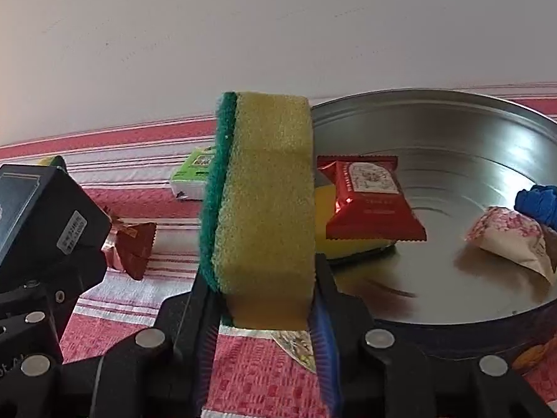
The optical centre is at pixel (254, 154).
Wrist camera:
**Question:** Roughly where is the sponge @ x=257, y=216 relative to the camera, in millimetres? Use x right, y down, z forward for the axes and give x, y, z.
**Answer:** (-1, 13, 101)

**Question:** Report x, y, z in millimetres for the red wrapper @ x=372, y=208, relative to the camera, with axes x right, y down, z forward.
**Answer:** (64, 24, 215)

